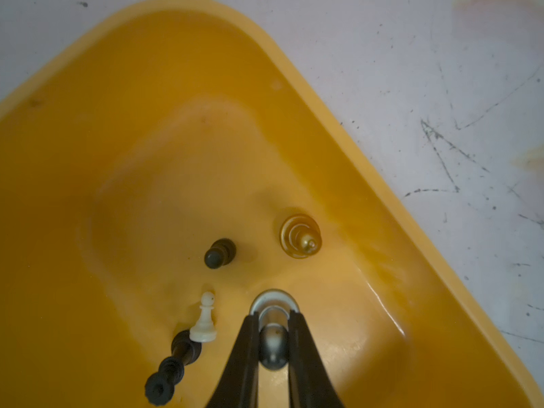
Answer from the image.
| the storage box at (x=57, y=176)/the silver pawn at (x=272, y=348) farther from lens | The storage box. |
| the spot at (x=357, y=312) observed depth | 5.7 inches. |
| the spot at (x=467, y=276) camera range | 5.9 inches. |
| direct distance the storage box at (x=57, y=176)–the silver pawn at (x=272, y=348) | 5.3 inches. |
